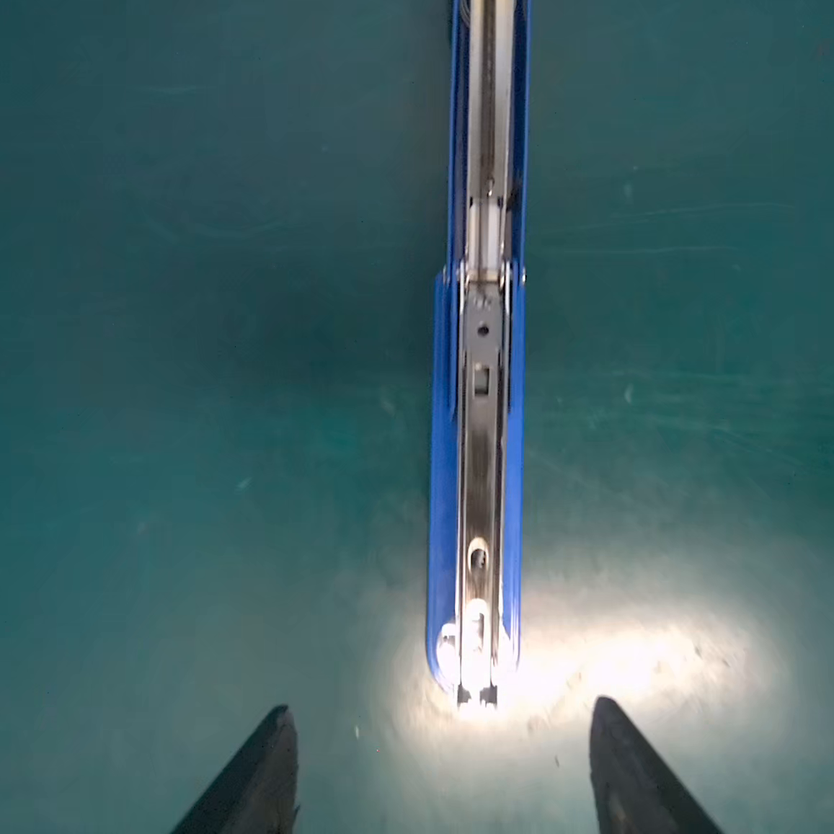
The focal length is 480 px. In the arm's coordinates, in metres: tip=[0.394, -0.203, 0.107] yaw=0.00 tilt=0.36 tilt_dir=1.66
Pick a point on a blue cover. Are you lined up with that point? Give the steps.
Blue cover: pixel (446, 291)
Spot straight below the gripper: (443, 559)
Offset right in the picture ≈ 0.001 m
Offset up in the picture ≈ 0.089 m
Picture right, in the arm's axes = (cos(yaw), sin(yaw)) = (cos(0.00), sin(0.00)) = (1.000, 0.000)
Picture up, in the arm's axes = (-sin(yaw), cos(yaw)) = (0.000, 1.000)
Move = offset right * picture right + offset up * picture up = 0.001 * (1.000, 0.000) + 0.089 * (0.000, 1.000) = (0.001, 0.089) m
Target = tip + move = (0.394, -0.203) + (0.001, 0.089) = (0.395, -0.114) m
Distance to move = sqrt(0.001^2 + 0.089^2) = 0.089 m
Lined up (within 0.02 m)? 0.089 >= 0.02, so no
